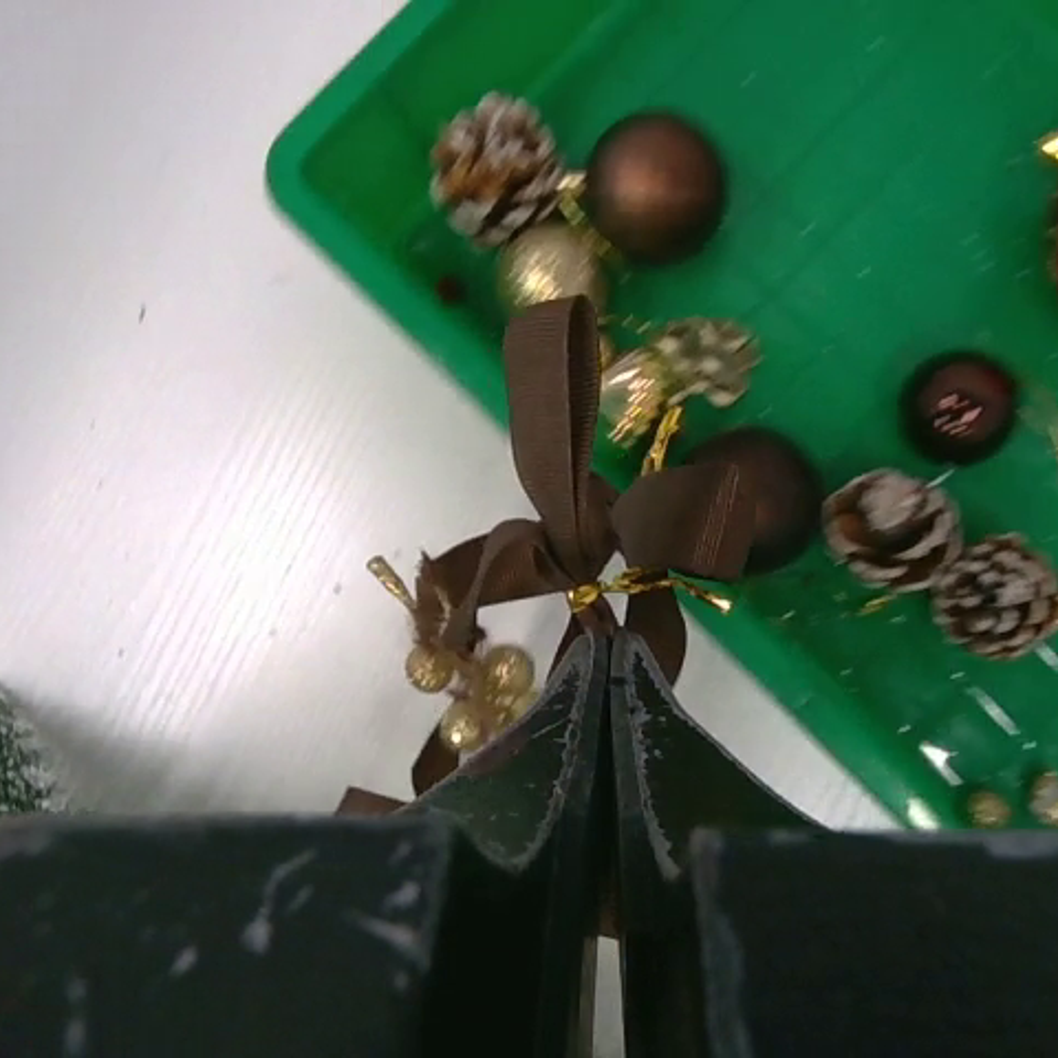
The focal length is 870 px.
Direction check: does moving the green tray near (876, 122) to the brown ball near (655, 177) mean going left or right in the image? Return JSON. Answer: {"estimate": "left"}
If the gripper fingers can only open to 2 cm, is the brown ball near (655, 177) too wide to fit between them? Return JSON. Answer: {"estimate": true}
